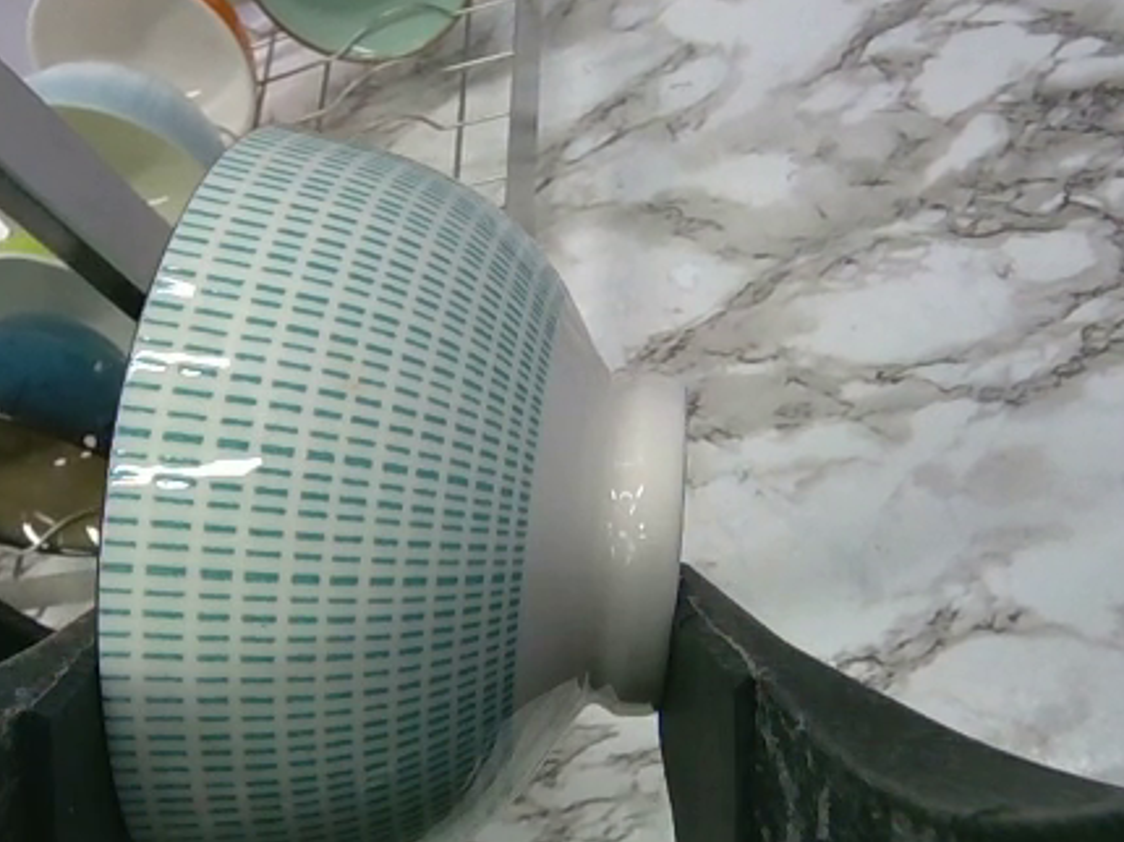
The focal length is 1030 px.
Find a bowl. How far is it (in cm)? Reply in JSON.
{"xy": [393, 537], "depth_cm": 10.7}
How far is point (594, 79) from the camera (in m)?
0.521
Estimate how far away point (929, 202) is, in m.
0.413
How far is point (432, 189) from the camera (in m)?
0.127
